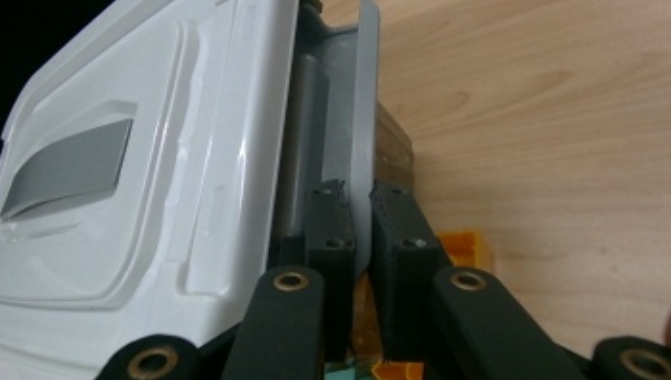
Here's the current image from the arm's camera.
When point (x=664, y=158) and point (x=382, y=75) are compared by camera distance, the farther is point (x=382, y=75).
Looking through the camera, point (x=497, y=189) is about 21 cm away.
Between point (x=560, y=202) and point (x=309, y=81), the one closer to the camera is point (x=309, y=81).
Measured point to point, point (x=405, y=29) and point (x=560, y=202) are 17 cm apart.
